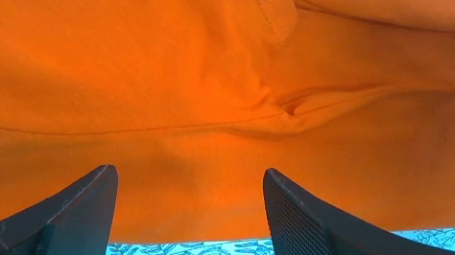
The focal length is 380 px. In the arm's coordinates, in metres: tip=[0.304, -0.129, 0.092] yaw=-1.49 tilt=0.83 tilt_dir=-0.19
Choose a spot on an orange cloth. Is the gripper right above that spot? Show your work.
Orange cloth: at (196, 43)
Spot straight below the gripper: (158, 155)
Gap right in the image ≈ 0.022 m
Gap up in the image ≈ 0.061 m
Image right, in the arm's axes = (cos(yaw), sin(yaw)) = (cos(-1.49), sin(-1.49)) = (0.081, -0.997)
Image up, in the arm's axes = (-sin(yaw), cos(yaw)) = (0.997, 0.081)
Move = gap right * image right + gap up * image up = 0.022 * (0.081, -0.997) + 0.061 * (0.997, 0.081) = (0.063, -0.017) m
Target = tip + move = (0.304, -0.129) + (0.063, -0.017) = (0.367, -0.146) m
Length of the move = sqrt(0.063^2 + (-0.017)^2) = 0.065 m
Lined up (within 0.02 m)? 0.065 >= 0.02, so no
